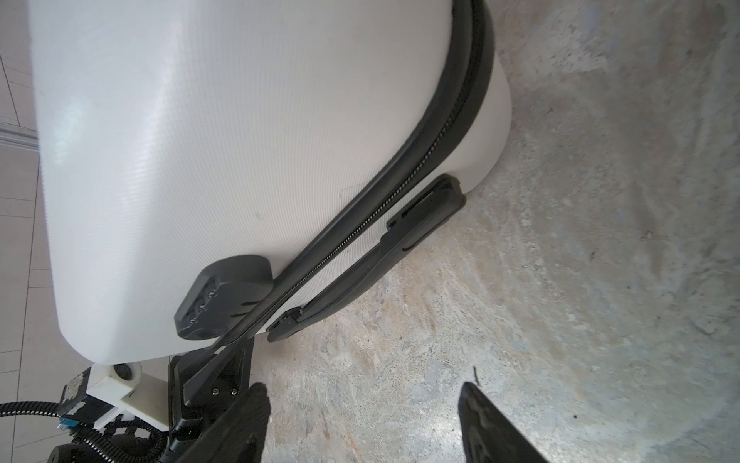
(1) For someone facing the camera, would it be right to tell them the black combination lock is on their right compared to the black handle?
Solution: yes
(2) Would the NumPy slice img[:, :img.shape[1] // 2] include the black combination lock?
Solution: yes
